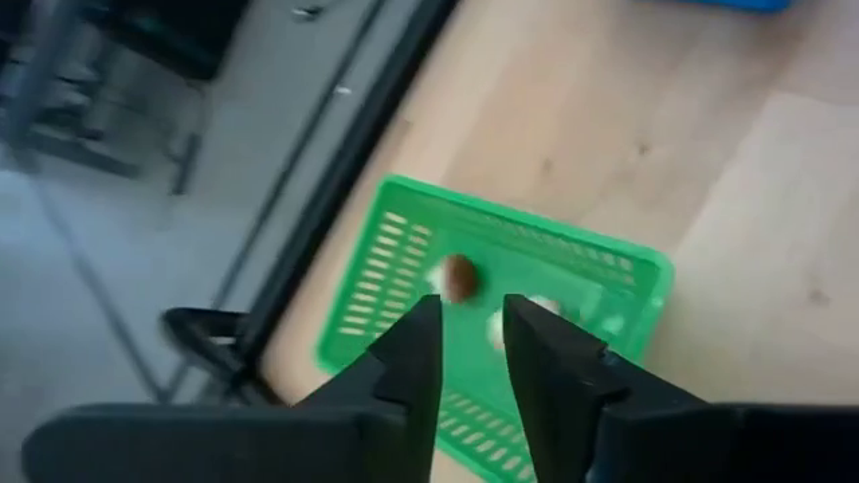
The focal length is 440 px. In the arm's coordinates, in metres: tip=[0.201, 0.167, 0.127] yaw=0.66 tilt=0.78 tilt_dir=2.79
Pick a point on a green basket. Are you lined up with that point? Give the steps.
Green basket: at (538, 256)
Where the gripper would land, going straight down: (574, 349)
Gap right in the picture: about -0.013 m
Gap up in the picture: about 0.050 m
Picture right, in the arm's axes = (cos(yaw), sin(yaw)) = (cos(0.66), sin(0.66)) = (0.790, 0.613)
Picture up, in the arm's axes = (-sin(yaw), cos(yaw)) = (-0.613, 0.790)
Move = gap right * picture right + gap up * picture up = -0.013 * (0.790, 0.613) + 0.050 * (-0.613, 0.790) = (-0.041, 0.032) m
New position = tip + move = (0.201, 0.167) + (-0.041, 0.032) = (0.160, 0.199) m
Distance to move = sqrt((-0.041)^2 + 0.032^2) = 0.052 m
Lined up (within 0.02 m)? 0.052 >= 0.02, so no
